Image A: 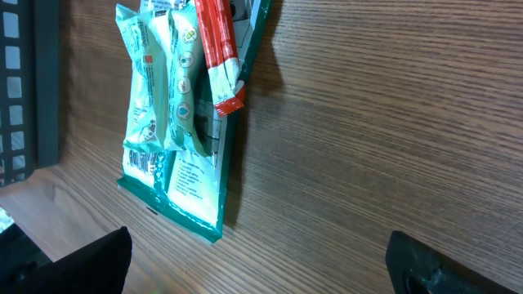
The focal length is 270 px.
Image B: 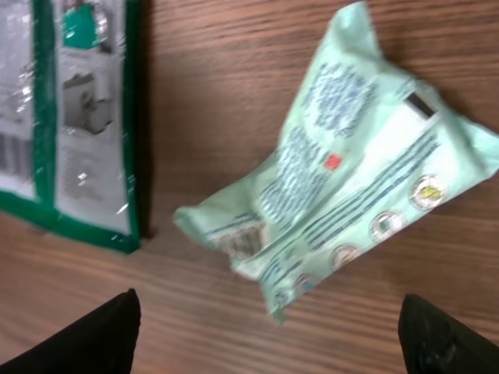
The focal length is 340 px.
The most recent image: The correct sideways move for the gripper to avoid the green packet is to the left.
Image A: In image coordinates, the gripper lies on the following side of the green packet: right.
